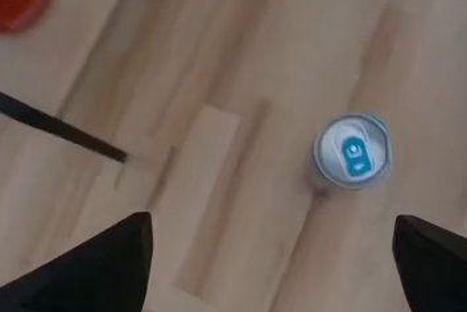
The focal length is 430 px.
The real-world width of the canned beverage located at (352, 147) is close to 51 millimeters.
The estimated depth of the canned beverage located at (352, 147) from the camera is 278 millimeters.
